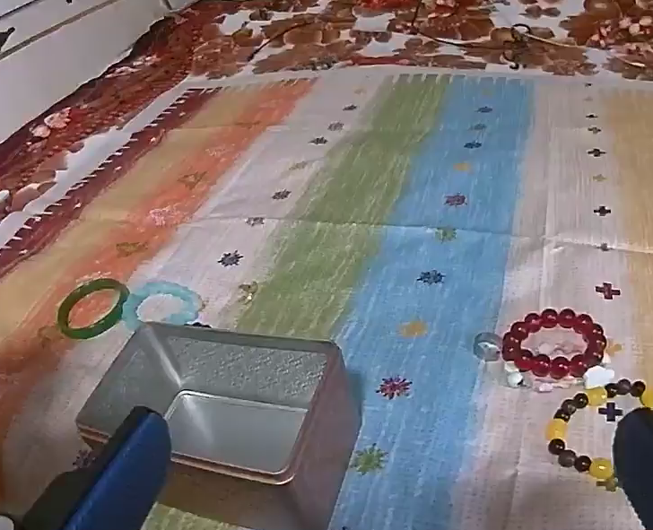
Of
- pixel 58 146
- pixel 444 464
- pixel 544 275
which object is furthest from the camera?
pixel 58 146

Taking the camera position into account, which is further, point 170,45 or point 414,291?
point 170,45

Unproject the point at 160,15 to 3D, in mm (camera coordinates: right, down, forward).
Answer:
(-488, -697, 1400)

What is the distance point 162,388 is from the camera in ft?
1.235

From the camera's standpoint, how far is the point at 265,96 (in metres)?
0.875

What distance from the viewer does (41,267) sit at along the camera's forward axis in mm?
578

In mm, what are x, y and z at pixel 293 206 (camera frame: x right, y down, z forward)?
(-35, -62, 585)

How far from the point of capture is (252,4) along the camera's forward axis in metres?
1.292

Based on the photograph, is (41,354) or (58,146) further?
(58,146)

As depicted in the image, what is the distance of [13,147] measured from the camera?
941 mm

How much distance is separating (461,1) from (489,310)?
0.911m

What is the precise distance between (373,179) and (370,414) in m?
0.311

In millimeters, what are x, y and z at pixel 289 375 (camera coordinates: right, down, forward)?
(-24, 69, 341)

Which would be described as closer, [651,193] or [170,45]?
[651,193]

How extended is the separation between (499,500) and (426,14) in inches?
40.77

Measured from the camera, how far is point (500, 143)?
61.7cm

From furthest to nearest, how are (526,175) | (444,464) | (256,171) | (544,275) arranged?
(256,171) → (526,175) → (544,275) → (444,464)

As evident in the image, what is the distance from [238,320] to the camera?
45.9cm

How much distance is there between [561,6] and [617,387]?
0.915 meters

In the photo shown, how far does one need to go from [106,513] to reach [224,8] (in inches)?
55.74

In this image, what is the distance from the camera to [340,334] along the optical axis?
1.387ft

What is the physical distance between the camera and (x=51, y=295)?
1.740 feet

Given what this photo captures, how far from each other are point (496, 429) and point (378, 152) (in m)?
0.409
